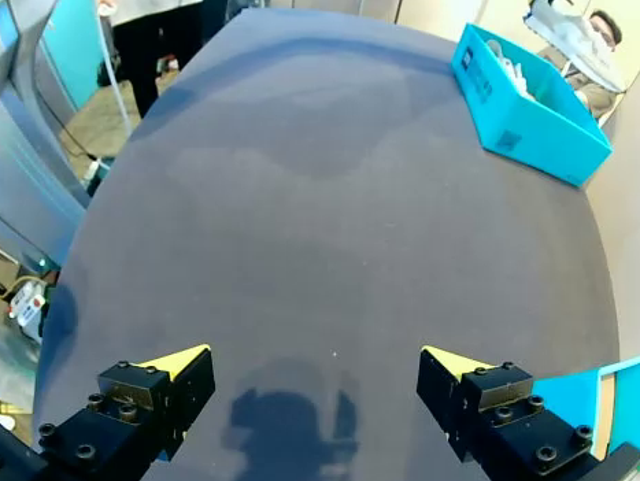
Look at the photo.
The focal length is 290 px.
[request] depth from camera for the surface at (303, 232)
(in inches) Round it.
[reply] 14 inches.
[request] I'm checking: the surface at (233, 96) further than 14 inches from the camera? Reply YES or NO.
[reply] YES.
[request] Please report the distance between the lens and the surface at (129, 50). (in inches) Round it.
[reply] 33 inches.
[request] How far away from the viewer does the surface at (461, 465) sit? (in inches) Round it.
[reply] 9 inches.
[request] Determine whether the surface at (324, 226) is positioned at a distance of less than 34 inches from the camera. Reply YES or NO.
[reply] YES.
[request] Quick one: depth of the surface at (507, 174)? (in inches) Round it.
[reply] 17 inches.
